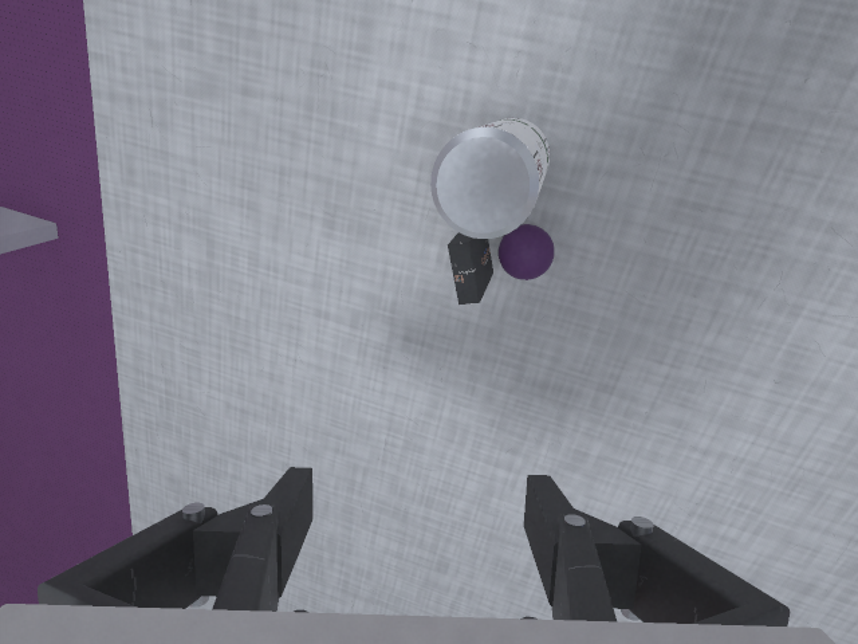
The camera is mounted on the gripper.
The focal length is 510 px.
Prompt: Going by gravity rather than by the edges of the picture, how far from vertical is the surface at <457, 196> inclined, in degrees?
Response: 90

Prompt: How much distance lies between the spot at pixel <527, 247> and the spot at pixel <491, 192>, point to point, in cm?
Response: 11

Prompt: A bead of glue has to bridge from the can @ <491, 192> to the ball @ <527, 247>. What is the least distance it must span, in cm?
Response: 2

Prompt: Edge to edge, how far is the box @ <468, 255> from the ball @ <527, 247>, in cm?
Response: 1

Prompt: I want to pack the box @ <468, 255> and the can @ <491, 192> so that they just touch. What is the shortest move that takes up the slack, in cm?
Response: 2

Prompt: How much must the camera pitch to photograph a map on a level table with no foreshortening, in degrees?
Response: 28

